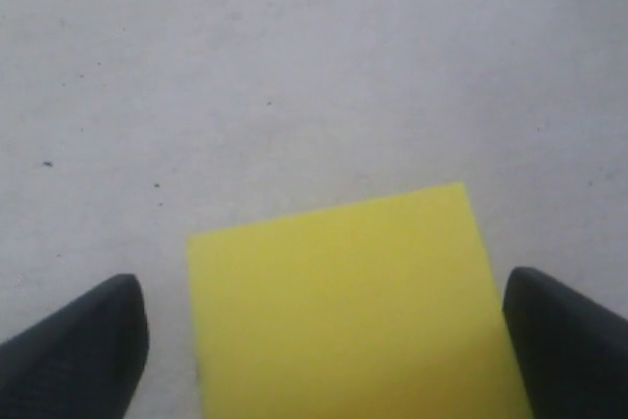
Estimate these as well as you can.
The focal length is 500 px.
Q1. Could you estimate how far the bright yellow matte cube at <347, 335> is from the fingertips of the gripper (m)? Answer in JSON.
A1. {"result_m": 0.023}

